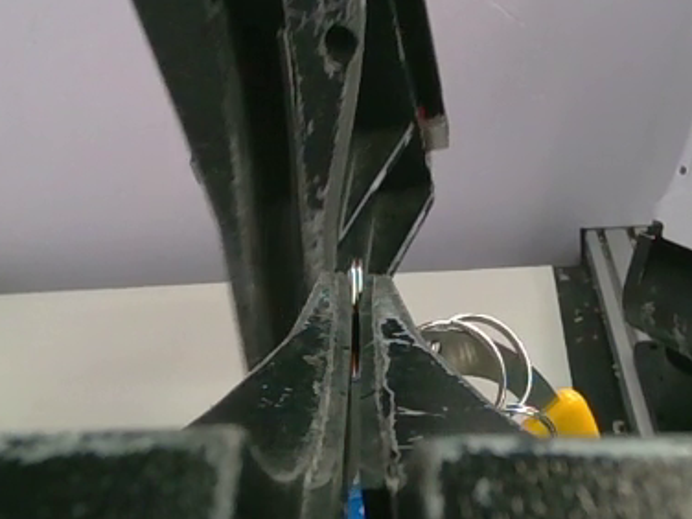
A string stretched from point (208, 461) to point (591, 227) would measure 825 millimetres.
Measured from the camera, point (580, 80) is 748 millimetres away.
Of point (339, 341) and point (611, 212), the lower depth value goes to point (339, 341).
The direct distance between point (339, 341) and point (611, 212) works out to 752 millimetres.
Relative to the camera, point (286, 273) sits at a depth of 187 millimetres.
